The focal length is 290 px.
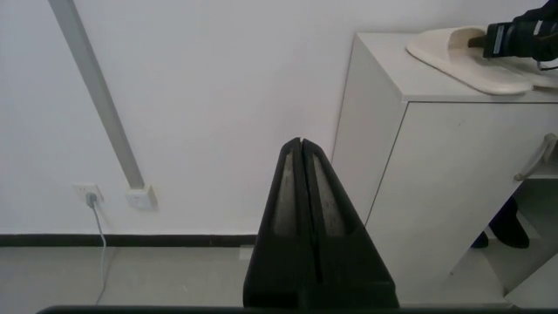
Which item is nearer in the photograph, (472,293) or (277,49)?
(277,49)

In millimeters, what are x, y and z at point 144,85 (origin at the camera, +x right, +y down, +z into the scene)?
(-282, -159, 605)

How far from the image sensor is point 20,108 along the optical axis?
64.3 cm

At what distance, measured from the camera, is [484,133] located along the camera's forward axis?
370mm

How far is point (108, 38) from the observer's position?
0.547m

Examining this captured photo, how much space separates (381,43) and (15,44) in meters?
0.687

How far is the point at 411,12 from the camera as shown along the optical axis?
0.529 m

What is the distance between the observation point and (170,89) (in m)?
0.612

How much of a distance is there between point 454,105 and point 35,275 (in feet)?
3.924

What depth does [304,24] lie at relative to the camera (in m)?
0.538

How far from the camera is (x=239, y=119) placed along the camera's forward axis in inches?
26.03

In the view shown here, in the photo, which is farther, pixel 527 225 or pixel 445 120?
pixel 527 225

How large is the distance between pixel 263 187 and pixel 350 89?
14.30 inches

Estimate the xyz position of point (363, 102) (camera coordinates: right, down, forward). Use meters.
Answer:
(0.145, -0.099, 0.488)

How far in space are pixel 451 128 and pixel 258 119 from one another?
402 millimetres

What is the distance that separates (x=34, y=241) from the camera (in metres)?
0.945

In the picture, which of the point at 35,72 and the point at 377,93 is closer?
the point at 377,93

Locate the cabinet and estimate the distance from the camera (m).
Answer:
(436, 174), 0.414 m
